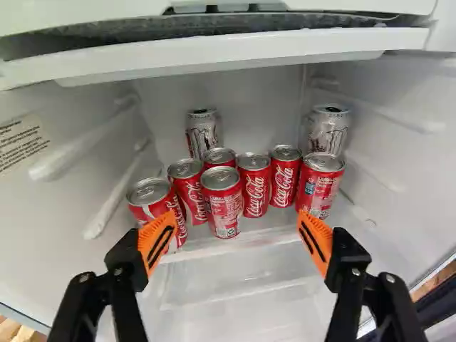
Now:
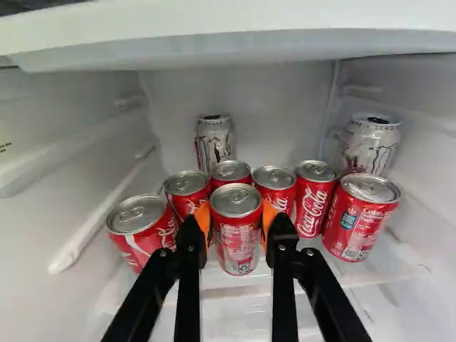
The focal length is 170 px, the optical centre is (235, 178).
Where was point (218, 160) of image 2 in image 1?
[208, 148]
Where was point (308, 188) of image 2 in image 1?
[278, 167]
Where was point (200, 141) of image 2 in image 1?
[191, 132]
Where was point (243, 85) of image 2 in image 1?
[225, 81]
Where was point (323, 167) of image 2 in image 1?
[290, 149]
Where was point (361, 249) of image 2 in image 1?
[321, 209]
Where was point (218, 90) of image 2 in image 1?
[203, 86]
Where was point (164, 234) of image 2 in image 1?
[170, 206]
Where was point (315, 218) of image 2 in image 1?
[286, 190]
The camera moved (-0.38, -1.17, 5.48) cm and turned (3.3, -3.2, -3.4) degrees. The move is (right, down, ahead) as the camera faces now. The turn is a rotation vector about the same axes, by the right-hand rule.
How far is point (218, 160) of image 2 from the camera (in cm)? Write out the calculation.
Same point in image 1: (208, 148)
Lens distortion: small
Corrected for the turn = (208, 148) rotated by (-3.3, 3.2, 3.4) degrees = (219, 157)
Shift in y = 157 - 160 = -3 px, too small to triangulate
Estimated depth ≈ 27.7 cm
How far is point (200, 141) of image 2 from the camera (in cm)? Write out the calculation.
Same point in image 1: (191, 132)
Lens distortion: small
Corrected for the turn = (191, 132) rotated by (-3.3, 3.2, 3.4) degrees = (204, 141)
Shift in x = 204 - 200 = 4 px, too small to triangulate
Estimated depth ≈ 27.0 cm
